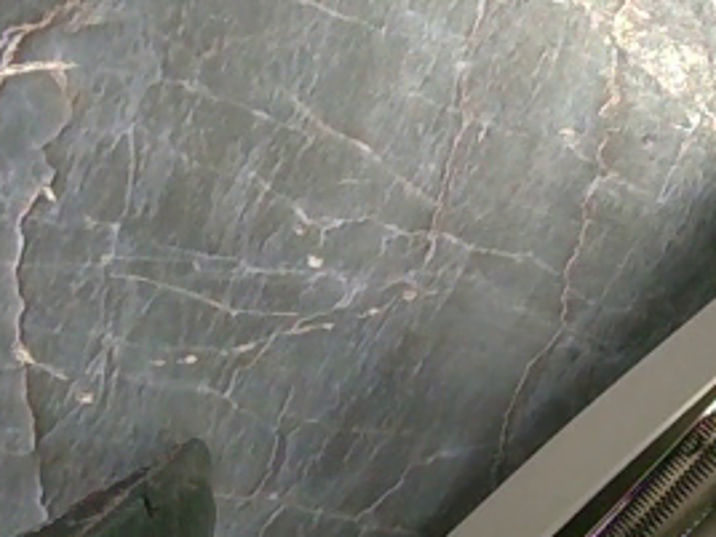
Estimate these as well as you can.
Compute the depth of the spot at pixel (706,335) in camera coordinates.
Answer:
14.3 cm
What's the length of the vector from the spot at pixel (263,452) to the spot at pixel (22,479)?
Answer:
3.3 cm
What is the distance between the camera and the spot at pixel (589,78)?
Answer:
15.1 cm
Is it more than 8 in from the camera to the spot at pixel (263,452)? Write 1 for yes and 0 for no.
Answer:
0
